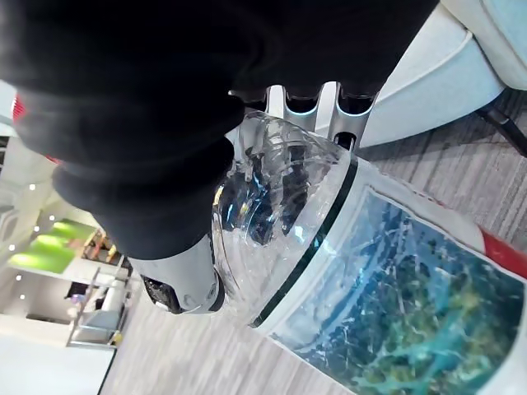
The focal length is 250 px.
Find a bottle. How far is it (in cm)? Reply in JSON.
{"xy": [348, 267], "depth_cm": 7.8}
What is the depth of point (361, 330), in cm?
8.1
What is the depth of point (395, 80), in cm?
39.8
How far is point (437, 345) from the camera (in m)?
0.076
